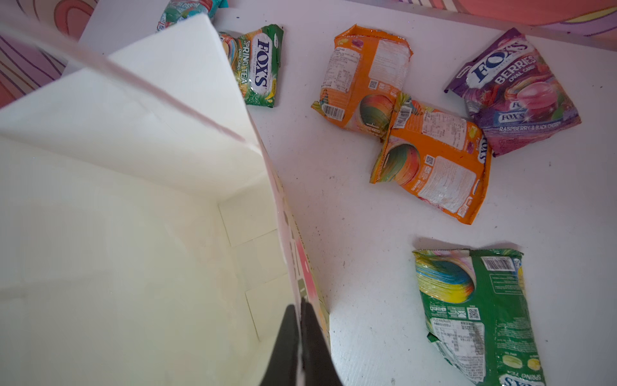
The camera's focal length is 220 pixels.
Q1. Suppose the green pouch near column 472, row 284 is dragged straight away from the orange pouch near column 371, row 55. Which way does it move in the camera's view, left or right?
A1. right

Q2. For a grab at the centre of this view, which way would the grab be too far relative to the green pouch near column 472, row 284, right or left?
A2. left

